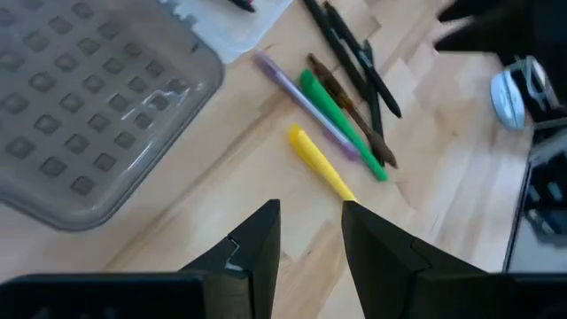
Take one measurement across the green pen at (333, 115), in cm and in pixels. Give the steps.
Actual size ≈ 13.5 cm
Edge pixels: (301, 74), (386, 180)
Size in the image = √((386 − 301)² + (180 − 74)²) = 136 px
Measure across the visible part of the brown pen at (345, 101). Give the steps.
Actual size ≈ 14.2 cm
Edge pixels: (309, 53), (394, 167)
Size in the image = √((394 − 309)² + (167 − 53)²) = 142 px
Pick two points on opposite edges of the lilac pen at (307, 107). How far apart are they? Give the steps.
Actual size ≈ 13.4 cm
Edge pixels: (255, 53), (357, 158)
Size in the image = √((357 − 255)² + (158 − 53)²) = 146 px
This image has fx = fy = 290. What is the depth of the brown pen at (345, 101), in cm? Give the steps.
Distance = focal length × actual size ÷ size in the image = 290 × 14.2 ÷ 142 = 29.0 cm
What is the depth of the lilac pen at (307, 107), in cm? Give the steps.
Distance = focal length × actual size ÷ size in the image = 290 × 13.4 ÷ 146 = 26.6 cm
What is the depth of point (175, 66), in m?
0.201
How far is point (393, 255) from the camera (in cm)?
6.5
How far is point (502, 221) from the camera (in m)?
0.428
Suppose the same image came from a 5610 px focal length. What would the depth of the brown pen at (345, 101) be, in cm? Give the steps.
Distance = focal length × actual size ÷ size in the image = 5610 × 14.2 ÷ 142 = 561.0 cm
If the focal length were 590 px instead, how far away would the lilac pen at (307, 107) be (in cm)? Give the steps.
Distance = focal length × actual size ÷ size in the image = 590 × 13.4 ÷ 146 = 54.2 cm
